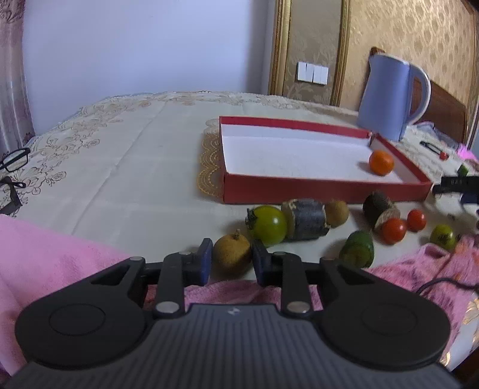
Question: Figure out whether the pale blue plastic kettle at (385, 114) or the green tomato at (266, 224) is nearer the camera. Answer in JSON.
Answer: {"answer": "green tomato"}

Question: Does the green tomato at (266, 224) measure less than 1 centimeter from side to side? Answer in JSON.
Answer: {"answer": false}

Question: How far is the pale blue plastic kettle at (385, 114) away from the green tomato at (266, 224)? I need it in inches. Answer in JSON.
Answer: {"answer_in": 21.1}

